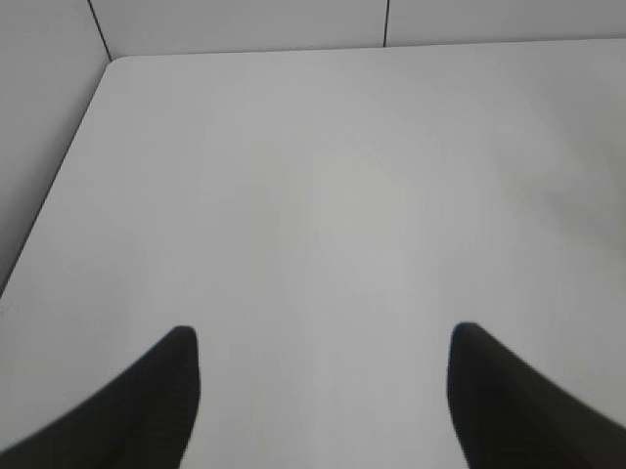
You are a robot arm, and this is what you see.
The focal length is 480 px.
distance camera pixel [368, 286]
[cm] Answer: approx. 42.3 cm
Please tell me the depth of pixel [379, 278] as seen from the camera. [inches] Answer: approx. 16.9 in
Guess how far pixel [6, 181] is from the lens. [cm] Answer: approx. 47.7 cm
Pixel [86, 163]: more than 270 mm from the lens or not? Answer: yep
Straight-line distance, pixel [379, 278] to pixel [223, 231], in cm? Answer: approx. 15.8 cm
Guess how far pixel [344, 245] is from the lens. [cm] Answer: approx. 45.5 cm
